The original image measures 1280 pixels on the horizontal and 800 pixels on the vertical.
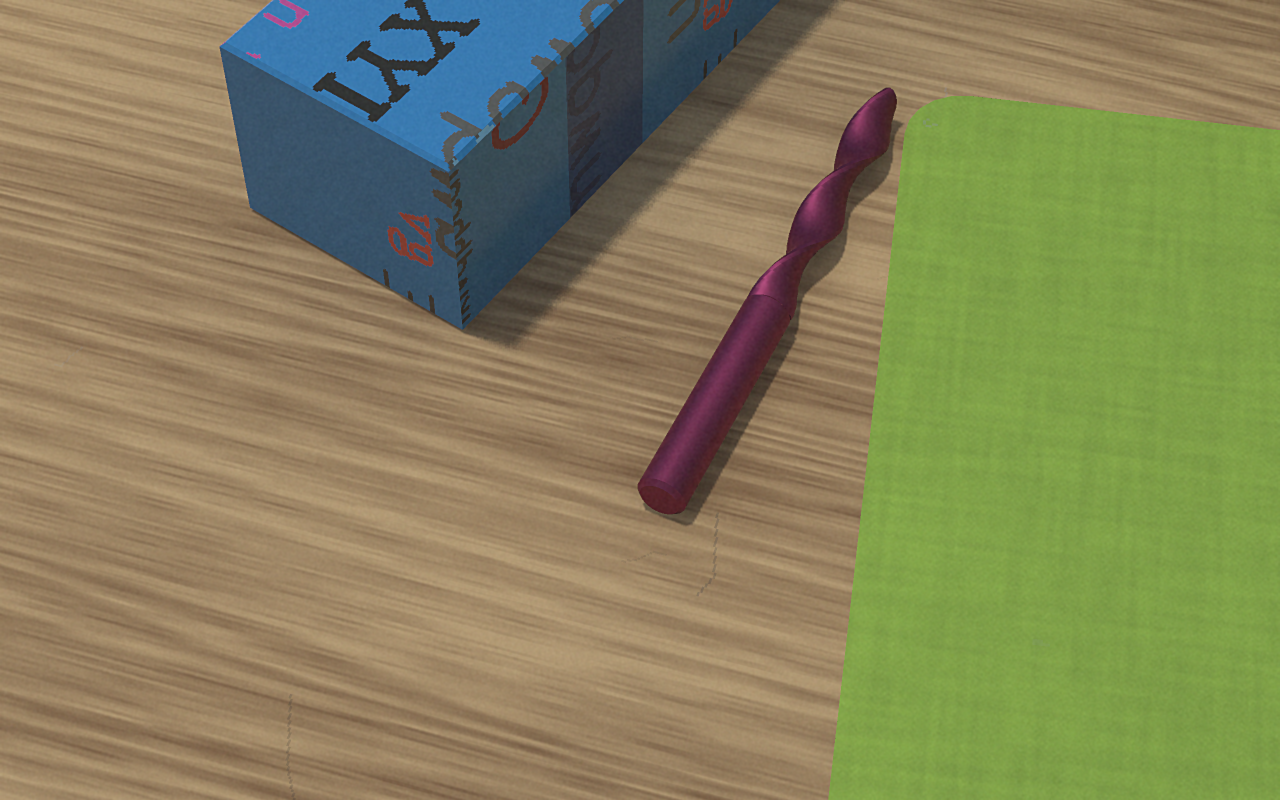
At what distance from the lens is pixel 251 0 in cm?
45.2

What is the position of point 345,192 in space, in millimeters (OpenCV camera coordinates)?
(-49, -34, 396)

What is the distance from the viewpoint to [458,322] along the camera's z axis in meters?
0.403

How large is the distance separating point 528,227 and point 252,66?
54 millimetres

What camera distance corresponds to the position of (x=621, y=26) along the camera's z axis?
1.309 feet

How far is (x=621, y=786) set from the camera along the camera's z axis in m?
0.353

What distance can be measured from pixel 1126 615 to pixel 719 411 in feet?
0.235

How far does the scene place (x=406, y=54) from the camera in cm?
38.6

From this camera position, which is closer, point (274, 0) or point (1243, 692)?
point (1243, 692)

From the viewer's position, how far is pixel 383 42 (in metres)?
0.388

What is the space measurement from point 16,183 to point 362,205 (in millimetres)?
71

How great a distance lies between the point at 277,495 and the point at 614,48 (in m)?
0.093

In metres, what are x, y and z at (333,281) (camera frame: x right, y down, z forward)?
(-0.053, -0.020, 0.411)

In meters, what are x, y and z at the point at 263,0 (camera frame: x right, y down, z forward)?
(-0.071, -0.076, 0.452)

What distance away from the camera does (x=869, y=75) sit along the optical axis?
0.441 m

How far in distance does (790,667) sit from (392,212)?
0.325 feet

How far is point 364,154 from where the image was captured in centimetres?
38.4

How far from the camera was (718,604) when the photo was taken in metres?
0.372

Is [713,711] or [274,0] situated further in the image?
[274,0]

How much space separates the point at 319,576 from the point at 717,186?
0.104 meters
